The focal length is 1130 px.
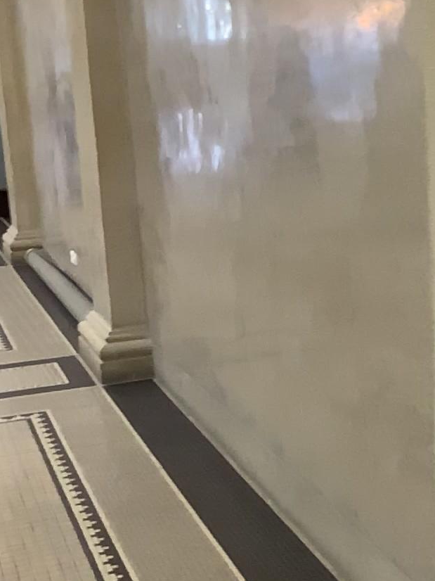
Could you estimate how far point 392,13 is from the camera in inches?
105

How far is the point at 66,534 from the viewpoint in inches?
154

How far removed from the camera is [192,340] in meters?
4.98

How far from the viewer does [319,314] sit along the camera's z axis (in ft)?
11.0

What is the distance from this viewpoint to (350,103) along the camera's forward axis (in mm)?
2966

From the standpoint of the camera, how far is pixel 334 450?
11.0 feet

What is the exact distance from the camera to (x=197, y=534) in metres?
3.85

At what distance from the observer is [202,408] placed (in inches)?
193

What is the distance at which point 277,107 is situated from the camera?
11.6 feet
